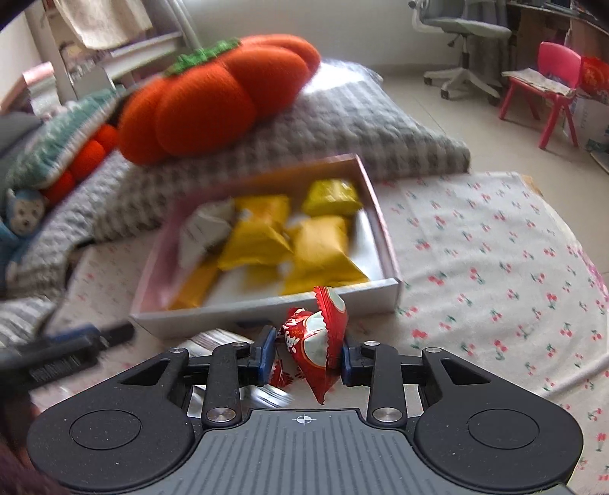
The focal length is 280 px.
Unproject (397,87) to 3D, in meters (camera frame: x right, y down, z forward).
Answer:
(0.595, -1.135, 1.515)

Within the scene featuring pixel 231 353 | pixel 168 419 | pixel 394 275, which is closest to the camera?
pixel 168 419

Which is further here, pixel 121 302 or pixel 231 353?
pixel 121 302

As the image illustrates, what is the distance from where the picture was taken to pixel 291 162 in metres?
0.360

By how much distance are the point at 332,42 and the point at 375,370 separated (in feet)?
7.164

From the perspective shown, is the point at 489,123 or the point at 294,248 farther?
the point at 489,123

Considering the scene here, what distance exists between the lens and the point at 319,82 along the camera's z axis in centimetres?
51.5

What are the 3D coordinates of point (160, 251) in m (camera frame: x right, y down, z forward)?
(-0.172, -0.014, 0.309)

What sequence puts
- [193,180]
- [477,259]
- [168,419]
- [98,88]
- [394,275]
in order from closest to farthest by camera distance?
[168,419] < [394,275] < [477,259] < [193,180] < [98,88]

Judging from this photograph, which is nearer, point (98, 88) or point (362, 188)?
point (362, 188)

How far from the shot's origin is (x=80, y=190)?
0.508m

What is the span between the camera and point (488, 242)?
0.861ft

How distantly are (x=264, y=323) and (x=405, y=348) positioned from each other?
0.399ft

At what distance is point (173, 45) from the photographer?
1307mm

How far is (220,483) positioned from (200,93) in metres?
0.382

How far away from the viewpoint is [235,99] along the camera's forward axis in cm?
30.6

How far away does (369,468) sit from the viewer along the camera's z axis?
0.134 feet

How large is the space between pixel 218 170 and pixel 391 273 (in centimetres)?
28.1

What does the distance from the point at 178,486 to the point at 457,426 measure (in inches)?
2.24

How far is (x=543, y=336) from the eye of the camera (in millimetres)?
183

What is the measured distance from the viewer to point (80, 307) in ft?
1.133

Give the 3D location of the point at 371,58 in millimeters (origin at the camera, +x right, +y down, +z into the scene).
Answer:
(485, -1498, 1648)

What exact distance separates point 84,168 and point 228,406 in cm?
77.1
